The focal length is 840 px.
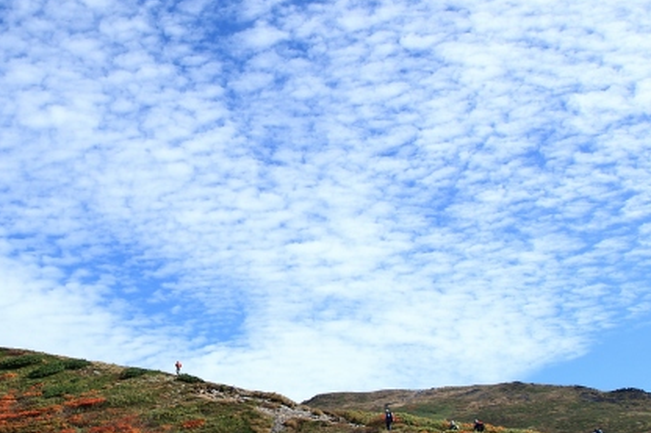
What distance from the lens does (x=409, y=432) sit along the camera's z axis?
45.9 m

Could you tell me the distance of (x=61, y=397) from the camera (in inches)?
1995

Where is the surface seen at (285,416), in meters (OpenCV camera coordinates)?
(-2.55, 11.65, 49.02)

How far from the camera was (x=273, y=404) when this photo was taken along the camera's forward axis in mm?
51395

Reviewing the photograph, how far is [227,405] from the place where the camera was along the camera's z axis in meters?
50.0

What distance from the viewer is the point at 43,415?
154 ft

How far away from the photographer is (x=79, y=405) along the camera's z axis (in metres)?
48.9

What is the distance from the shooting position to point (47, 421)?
151 ft

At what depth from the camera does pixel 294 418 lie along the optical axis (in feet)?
160

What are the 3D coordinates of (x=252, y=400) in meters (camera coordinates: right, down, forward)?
(-4.67, 11.41, 51.61)

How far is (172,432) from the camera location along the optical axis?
147 feet
